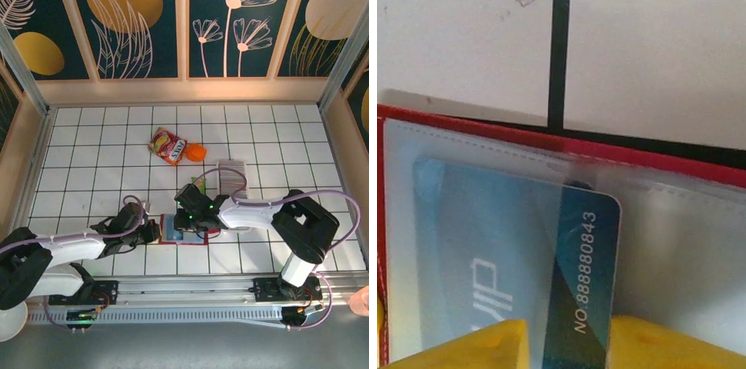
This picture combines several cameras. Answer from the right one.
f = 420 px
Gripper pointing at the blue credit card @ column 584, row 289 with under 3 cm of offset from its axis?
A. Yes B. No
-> A
